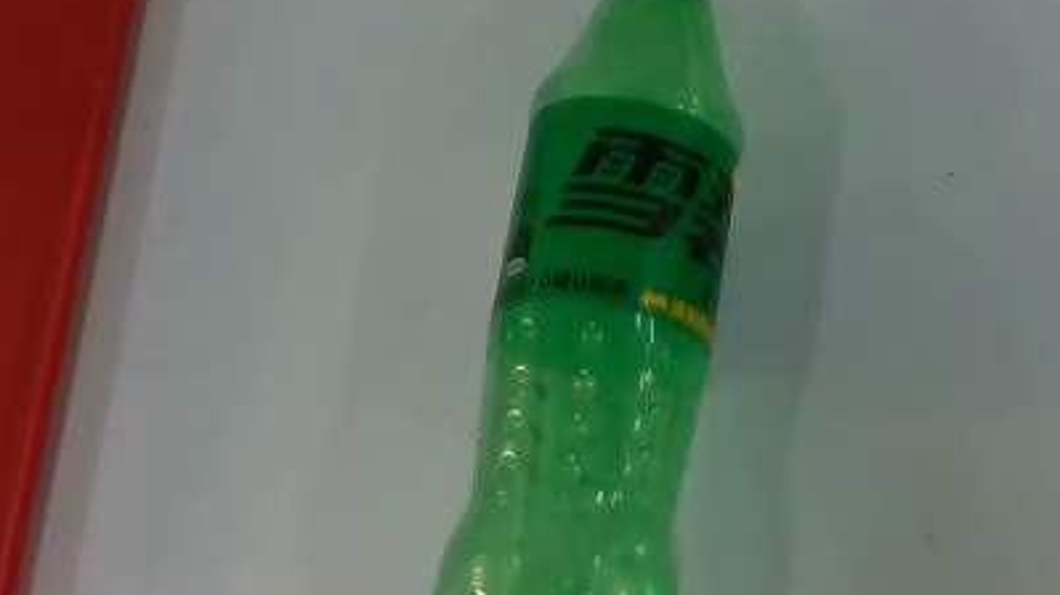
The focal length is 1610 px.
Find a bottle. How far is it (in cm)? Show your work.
Location: (556, 577)
Opposite edges: (501, 271), (712, 314)
Size in the image = √((712 − 501)² + (314 − 271)²) = 215 px
Actual size ≈ 5.7 cm
Distance from the camera = focal length × actual size ÷ size in the image = 1610 × 5.7 ÷ 215 = 42.7 cm
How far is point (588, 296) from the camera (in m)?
0.414
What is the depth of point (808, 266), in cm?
47.9
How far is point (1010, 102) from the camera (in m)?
0.494
